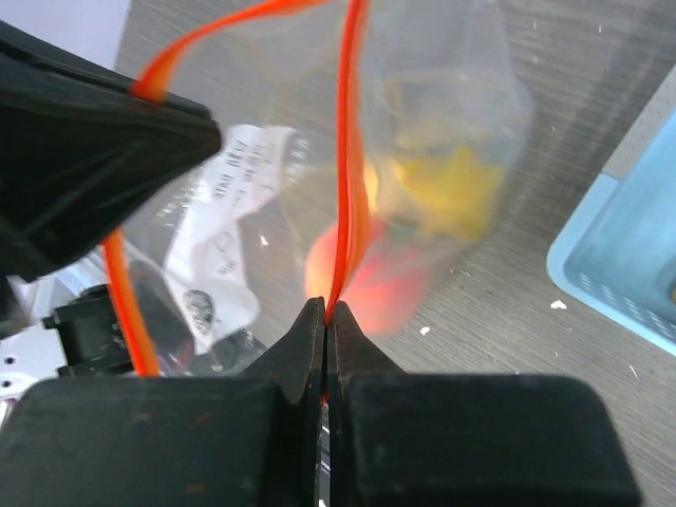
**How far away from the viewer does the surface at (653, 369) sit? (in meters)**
Approximately 0.285m.

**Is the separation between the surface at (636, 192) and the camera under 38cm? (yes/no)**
yes

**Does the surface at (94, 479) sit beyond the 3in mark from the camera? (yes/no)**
no

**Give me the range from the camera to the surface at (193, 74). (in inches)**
18.5in.

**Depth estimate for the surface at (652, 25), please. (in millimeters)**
It's about 273mm away.

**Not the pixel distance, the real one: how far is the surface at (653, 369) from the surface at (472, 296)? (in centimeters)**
13.0cm

